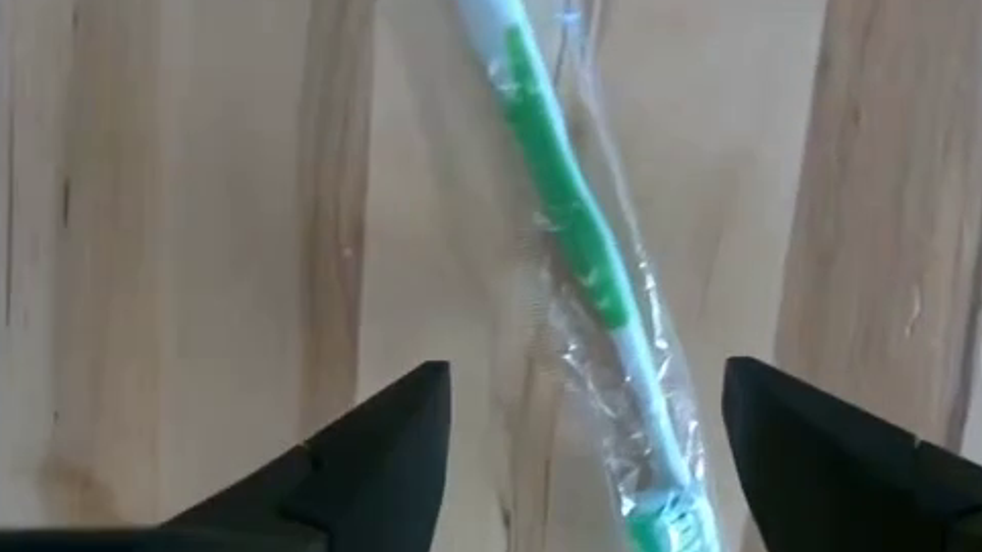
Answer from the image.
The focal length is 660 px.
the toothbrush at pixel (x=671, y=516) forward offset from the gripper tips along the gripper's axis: 13 millimeters
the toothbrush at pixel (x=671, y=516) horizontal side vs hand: Right
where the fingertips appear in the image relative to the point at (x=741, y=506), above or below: Above
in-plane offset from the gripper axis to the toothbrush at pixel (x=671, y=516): Right: 17 millimeters and down: 40 millimeters
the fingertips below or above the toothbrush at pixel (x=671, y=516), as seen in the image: Above
